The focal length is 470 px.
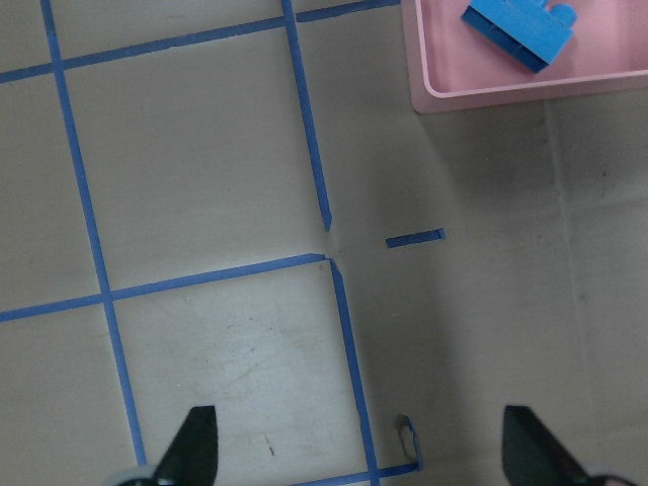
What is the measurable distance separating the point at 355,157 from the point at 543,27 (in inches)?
8.22

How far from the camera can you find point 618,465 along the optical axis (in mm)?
495

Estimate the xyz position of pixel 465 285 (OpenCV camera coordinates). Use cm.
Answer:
(14.3, 4.1, 48.4)

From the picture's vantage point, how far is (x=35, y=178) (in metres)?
0.481

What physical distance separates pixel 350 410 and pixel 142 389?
0.220 m

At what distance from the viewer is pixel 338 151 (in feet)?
1.565

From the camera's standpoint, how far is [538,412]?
492 mm

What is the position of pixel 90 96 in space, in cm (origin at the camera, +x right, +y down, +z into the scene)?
(-23.9, -15.0, 47.5)

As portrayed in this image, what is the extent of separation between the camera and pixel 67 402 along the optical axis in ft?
1.623

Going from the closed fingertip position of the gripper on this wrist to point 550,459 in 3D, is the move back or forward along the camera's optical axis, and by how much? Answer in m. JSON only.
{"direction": "back", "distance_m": 0.045}

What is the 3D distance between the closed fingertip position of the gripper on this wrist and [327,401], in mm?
349

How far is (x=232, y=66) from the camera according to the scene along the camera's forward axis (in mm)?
472

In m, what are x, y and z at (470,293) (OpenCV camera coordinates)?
(0.148, 0.050, 0.485)

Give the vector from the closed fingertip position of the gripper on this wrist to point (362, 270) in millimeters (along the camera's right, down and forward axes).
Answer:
(25, -31, 324)

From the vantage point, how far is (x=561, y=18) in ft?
1.432

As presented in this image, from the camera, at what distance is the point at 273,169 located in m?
0.479

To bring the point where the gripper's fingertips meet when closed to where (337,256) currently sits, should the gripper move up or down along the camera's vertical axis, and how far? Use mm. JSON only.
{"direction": "up", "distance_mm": 45}

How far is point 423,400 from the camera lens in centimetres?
49.2

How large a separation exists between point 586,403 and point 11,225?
2.055 feet

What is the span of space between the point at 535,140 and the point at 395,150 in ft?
0.464

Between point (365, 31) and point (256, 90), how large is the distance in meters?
0.123

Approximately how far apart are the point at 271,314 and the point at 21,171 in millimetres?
295
